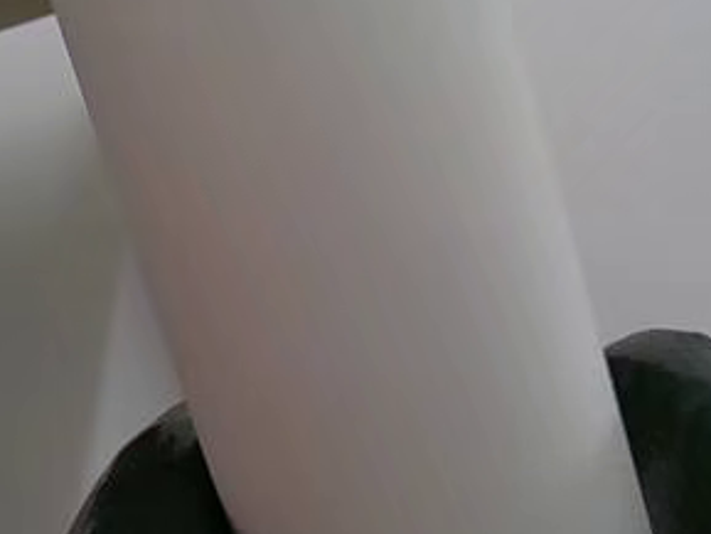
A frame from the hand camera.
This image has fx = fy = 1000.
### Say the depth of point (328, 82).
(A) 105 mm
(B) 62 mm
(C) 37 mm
B

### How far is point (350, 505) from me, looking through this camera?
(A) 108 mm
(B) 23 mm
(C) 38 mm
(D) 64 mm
D

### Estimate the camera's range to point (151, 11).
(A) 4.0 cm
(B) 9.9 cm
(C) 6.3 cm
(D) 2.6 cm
C

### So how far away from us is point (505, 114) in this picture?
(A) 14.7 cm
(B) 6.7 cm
B

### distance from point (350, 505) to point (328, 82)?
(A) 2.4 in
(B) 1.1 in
B

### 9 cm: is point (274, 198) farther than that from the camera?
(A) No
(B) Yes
A

